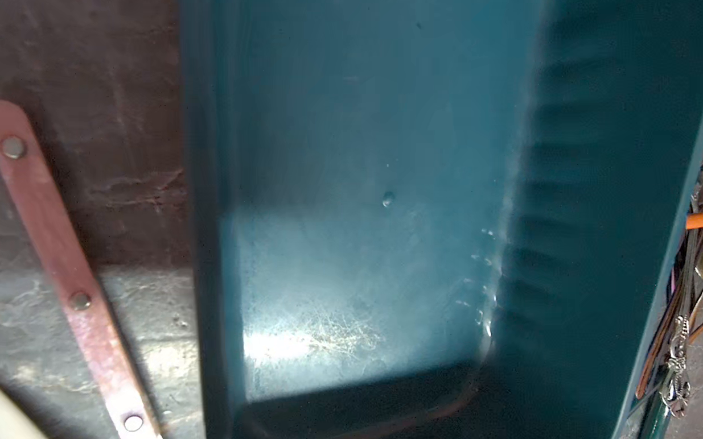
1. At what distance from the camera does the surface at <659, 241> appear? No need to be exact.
Depth: 15 cm.
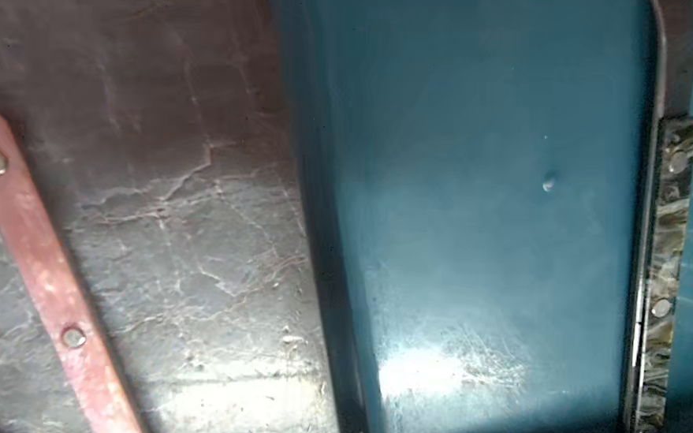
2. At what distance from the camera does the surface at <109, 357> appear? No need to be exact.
Depth: 15 cm.
